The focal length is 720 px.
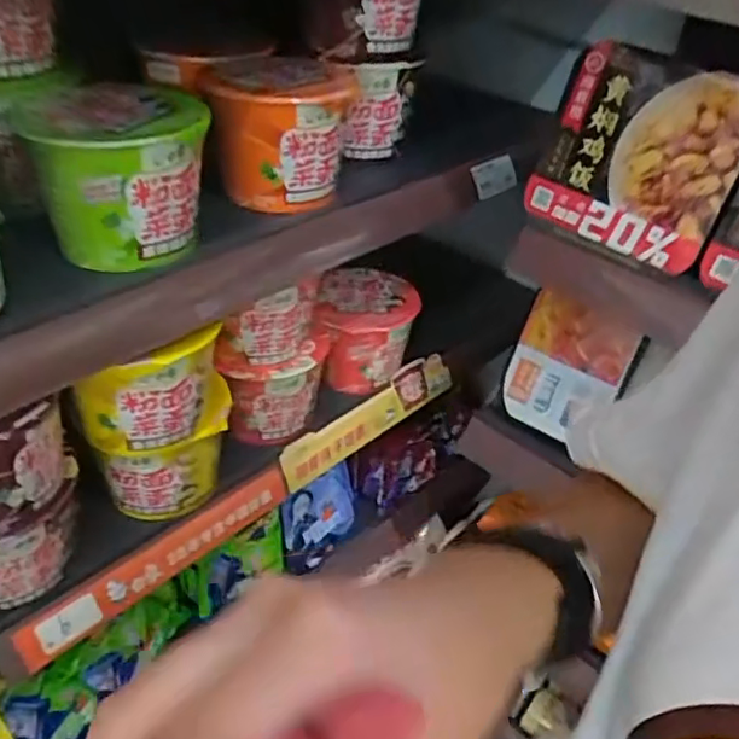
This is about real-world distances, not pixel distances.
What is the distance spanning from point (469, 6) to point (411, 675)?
0.75m

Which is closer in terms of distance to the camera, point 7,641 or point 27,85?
point 27,85

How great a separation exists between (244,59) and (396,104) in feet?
0.56

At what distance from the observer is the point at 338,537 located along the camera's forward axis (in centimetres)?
111.0

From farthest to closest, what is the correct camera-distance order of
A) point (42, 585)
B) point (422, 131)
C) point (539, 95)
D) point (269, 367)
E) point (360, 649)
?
point (539, 95)
point (422, 131)
point (269, 367)
point (42, 585)
point (360, 649)

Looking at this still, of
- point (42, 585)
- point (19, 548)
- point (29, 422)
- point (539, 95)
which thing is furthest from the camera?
point (539, 95)

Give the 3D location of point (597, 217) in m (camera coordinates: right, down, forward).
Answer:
(0.209, -0.139, 0.665)

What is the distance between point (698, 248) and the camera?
0.62m

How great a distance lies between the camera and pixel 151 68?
73.0 cm

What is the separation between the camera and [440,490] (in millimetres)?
1213

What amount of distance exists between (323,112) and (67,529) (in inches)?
16.96

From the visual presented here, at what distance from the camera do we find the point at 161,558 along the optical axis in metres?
0.73

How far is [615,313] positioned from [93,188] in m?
0.50

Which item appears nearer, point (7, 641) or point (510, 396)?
point (7, 641)

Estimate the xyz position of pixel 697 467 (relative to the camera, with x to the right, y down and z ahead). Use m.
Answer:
(0.125, 0.037, 0.276)

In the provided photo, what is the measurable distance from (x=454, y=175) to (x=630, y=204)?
0.19m

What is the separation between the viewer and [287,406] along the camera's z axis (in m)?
0.81

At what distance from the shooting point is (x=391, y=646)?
0.617 ft

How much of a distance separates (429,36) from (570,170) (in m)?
0.22

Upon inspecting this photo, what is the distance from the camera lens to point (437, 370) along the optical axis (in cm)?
99.0

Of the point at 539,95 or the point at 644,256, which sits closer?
the point at 644,256

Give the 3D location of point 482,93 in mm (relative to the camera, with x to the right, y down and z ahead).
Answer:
(150, -366, 962)

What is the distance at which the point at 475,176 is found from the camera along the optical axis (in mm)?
795
